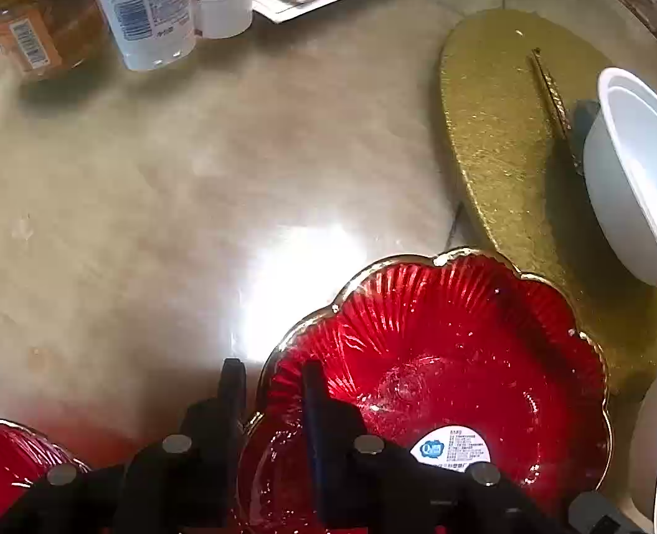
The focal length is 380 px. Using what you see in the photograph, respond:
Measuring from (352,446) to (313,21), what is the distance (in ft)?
0.84

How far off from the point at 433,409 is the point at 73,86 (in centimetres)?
26.8

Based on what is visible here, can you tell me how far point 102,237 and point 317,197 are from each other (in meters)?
0.11

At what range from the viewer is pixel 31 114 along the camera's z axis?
0.569 ft

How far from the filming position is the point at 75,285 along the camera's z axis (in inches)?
6.13

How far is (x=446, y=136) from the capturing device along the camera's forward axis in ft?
0.65

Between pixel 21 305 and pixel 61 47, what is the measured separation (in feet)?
0.45

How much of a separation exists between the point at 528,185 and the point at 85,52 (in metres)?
0.26

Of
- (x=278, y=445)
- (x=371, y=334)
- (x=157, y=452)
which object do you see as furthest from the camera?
(x=371, y=334)

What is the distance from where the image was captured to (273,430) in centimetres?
11.0

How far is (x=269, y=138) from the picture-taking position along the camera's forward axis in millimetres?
195

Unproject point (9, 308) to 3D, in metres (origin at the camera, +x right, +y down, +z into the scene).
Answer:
(-0.160, 0.021, 0.144)

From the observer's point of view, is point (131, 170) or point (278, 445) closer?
point (278, 445)

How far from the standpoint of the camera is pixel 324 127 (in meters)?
0.20

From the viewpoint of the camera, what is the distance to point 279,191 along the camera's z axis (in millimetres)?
187

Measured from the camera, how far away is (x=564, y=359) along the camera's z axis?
0.14 metres

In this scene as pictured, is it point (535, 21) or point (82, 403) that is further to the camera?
point (535, 21)

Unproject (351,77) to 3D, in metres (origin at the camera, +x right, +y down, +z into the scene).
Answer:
(0.017, -0.116, 0.217)

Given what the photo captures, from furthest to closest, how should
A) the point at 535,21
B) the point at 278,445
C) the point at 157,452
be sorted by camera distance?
the point at 535,21 > the point at 278,445 > the point at 157,452

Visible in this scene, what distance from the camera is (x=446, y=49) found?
0.21m

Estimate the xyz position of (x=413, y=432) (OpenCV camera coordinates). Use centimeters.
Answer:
(3.5, 6.4, 13.9)

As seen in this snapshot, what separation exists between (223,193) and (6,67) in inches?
8.39

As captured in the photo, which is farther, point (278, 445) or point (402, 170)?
point (402, 170)
